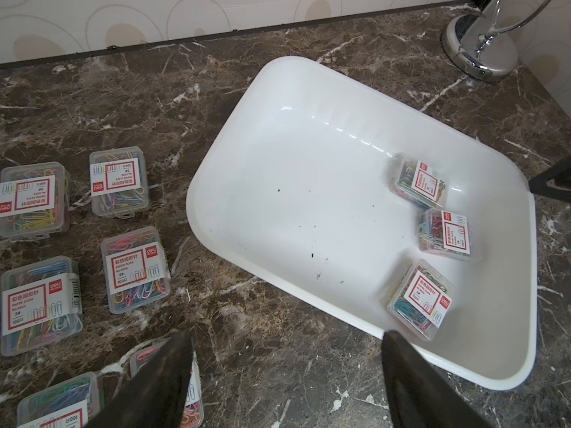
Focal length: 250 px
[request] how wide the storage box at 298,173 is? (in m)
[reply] 0.351 m
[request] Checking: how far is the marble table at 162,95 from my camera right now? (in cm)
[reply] 34.4 cm
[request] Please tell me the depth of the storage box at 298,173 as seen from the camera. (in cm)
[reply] 32.8 cm
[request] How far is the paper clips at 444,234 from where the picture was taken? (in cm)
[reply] 30.7 cm
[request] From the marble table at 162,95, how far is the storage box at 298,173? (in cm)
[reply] 21.2 cm
